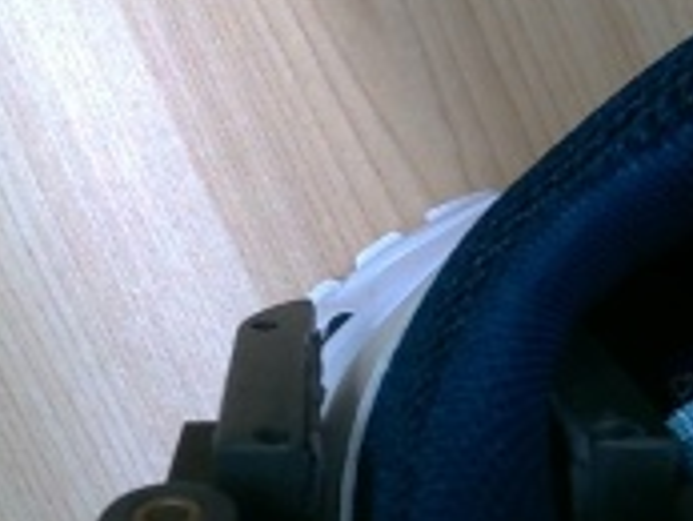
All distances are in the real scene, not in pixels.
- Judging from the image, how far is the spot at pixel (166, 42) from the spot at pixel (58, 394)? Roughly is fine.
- 67 millimeters
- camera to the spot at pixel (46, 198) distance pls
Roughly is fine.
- 158 millimeters
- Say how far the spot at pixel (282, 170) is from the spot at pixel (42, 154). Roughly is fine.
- 44 millimeters
